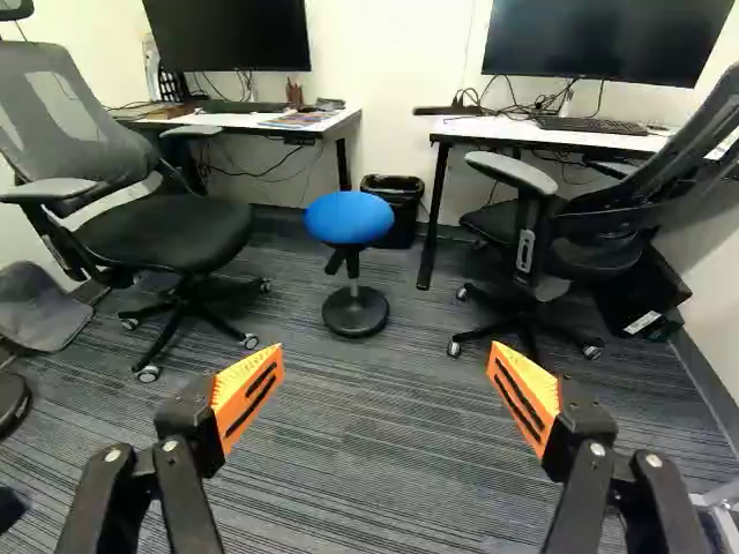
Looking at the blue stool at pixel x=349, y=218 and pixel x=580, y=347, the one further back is pixel x=580, y=347.
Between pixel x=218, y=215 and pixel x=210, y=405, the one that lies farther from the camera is pixel x=218, y=215.
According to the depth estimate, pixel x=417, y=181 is 169.8 cm from the camera.
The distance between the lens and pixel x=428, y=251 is 166.9 cm.
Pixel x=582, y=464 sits 9.6 cm from the camera.
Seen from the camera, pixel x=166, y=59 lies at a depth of 136.9 cm.
